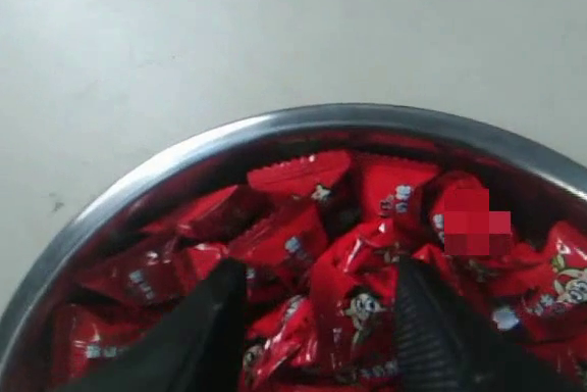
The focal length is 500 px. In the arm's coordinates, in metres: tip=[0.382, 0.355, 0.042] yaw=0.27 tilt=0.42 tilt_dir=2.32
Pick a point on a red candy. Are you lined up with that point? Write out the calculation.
Red candy: pixel (139, 278)
Spot straight below the gripper: (343, 267)
Offset right in the image ≈ -0.064 m
Offset up in the image ≈ -0.006 m
Image right, in the arm's axes = (cos(yaw), sin(yaw)) = (cos(0.27), sin(0.27)) = (0.964, 0.267)
Image up, in the arm's axes = (-sin(yaw), cos(yaw)) = (-0.267, 0.964)
Move = offset right · image right + offset up · image up = -0.064 · (0.964, 0.267) + (-0.006) · (-0.267, 0.964) = (-0.060, -0.023) m
Goal = tip + move = (0.382, 0.355) + (-0.060, -0.023) = (0.322, 0.332) m
Length of the move = √((-0.060)² + (-0.023)²) = 0.064 m
Lined up (within 0.02 m)? 0.064 ≥ 0.02, so no
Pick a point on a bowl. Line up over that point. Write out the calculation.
Bowl: pixel (535, 182)
Spot straight below the gripper: (343, 267)
Offset right in the image ≈ 0.053 m
Offset up in the image ≈ 0.027 m
Image right, in the arm's axes = (cos(yaw), sin(yaw)) = (cos(0.27), sin(0.27)) = (0.964, 0.267)
Image up, in the arm's axes = (-sin(yaw), cos(yaw)) = (-0.267, 0.964)
Move = offset right · image right + offset up · image up = 0.053 · (0.964, 0.267) + 0.027 · (-0.267, 0.964) = (0.044, 0.040) m
Goal = tip + move = (0.382, 0.355) + (0.044, 0.040) = (0.426, 0.395) m
Length of the move = √(0.044² + 0.040²) = 0.059 m
Lined up to begin with (within 0.02 m)? 0.059 ≥ 0.02, so no
